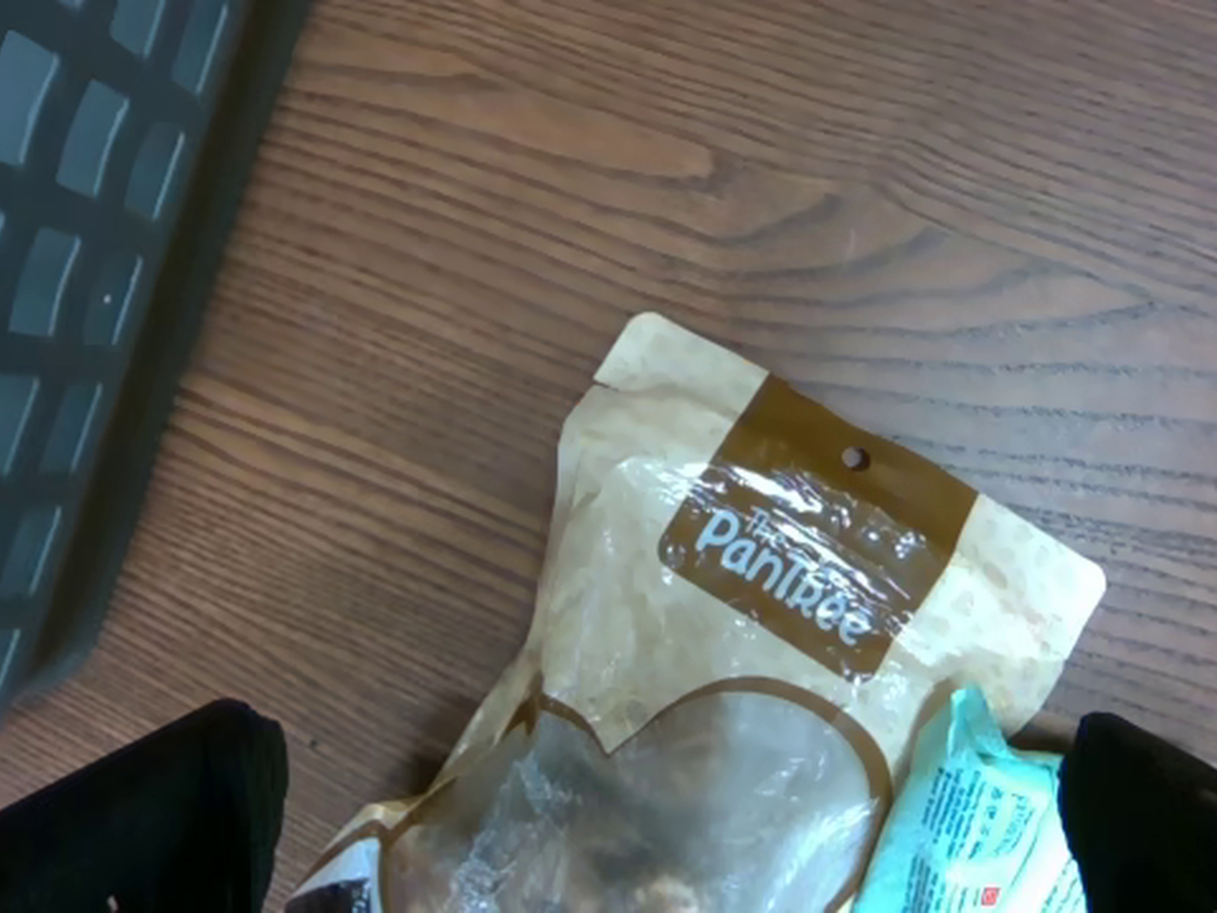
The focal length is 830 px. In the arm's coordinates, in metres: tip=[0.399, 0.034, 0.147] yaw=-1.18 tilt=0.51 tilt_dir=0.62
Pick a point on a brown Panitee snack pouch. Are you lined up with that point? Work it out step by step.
Brown Panitee snack pouch: pixel (794, 584)
Where the gripper would land: (722, 603)
Offset right in the picture: about 0.019 m
Offset up in the picture: about 0.005 m
Picture right, in the arm's axes = (cos(yaw), sin(yaw)) = (cos(-1.18), sin(-1.18)) = (0.381, -0.925)
Picture up, in the arm's axes = (-sin(yaw), cos(yaw)) = (0.925, 0.381)
Move = offset right * picture right + offset up * picture up = 0.019 * (0.381, -0.925) + 0.005 * (0.925, 0.381) = (0.012, -0.016) m
Target = tip + move = (0.399, 0.034) + (0.012, -0.016) = (0.411, 0.018) m
Distance to move = sqrt(0.012^2 + (-0.016)^2) = 0.02000 m
Lined up (within 0.02 m)? 0.02000 >= 0.02, so no
